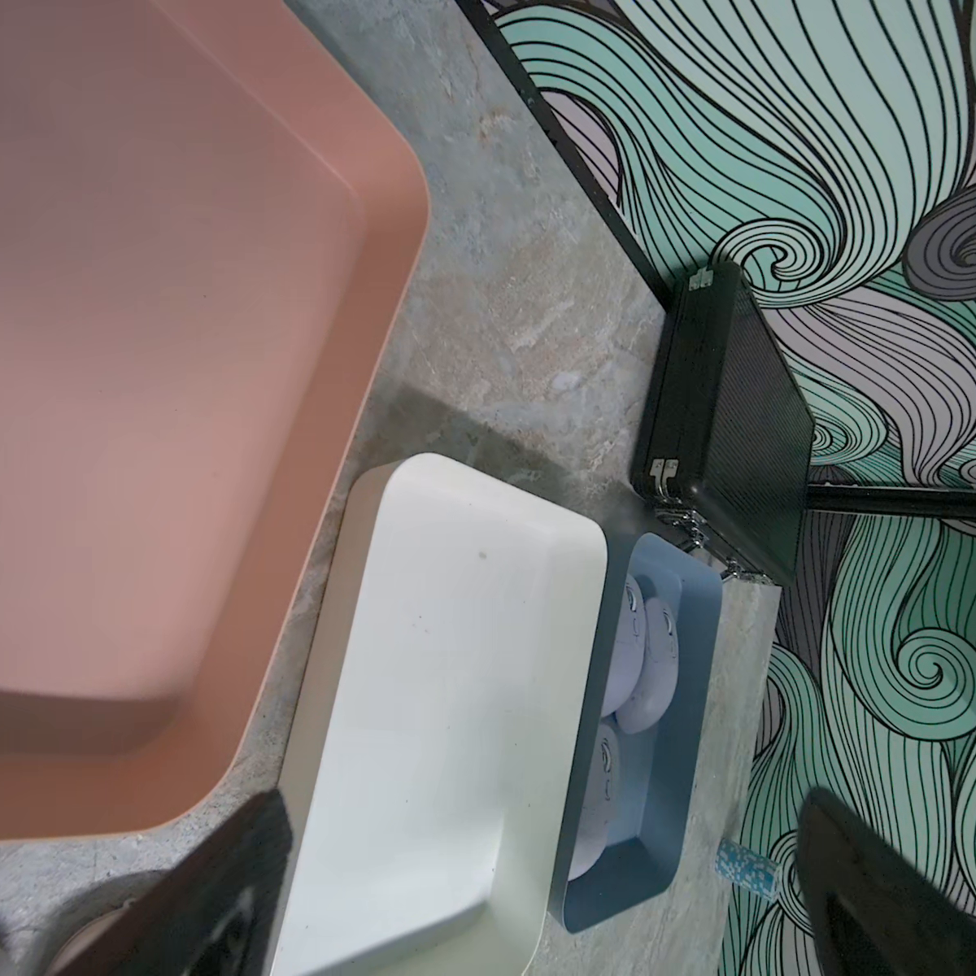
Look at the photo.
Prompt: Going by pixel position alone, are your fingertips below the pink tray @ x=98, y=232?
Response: Yes.

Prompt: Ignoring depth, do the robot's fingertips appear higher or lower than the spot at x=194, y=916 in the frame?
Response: The robot's fingertips are higher in the frame.

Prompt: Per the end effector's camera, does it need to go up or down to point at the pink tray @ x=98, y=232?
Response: Should be up.

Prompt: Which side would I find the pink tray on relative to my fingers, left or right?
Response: That's left.

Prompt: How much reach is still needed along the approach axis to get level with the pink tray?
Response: 14.9 centimetres from the fingertips.

